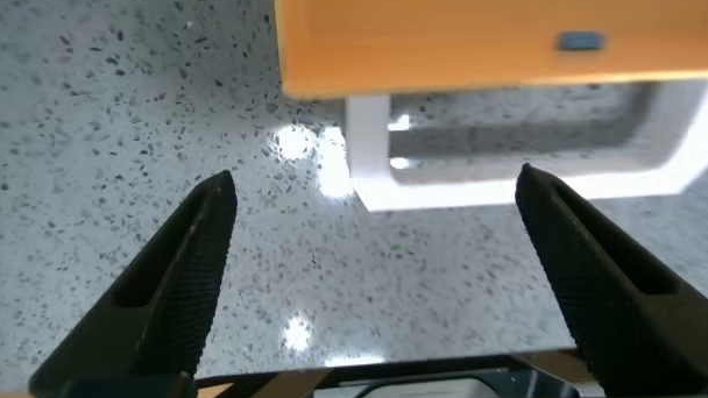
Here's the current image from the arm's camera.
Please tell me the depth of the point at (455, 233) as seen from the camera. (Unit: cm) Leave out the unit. 20.1
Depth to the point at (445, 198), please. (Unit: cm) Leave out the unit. 15.0
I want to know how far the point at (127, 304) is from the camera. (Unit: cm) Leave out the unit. 7.2
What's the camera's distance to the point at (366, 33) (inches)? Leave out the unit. 5.7
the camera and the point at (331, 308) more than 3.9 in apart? Yep
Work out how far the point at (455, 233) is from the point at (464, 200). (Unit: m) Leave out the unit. 0.054
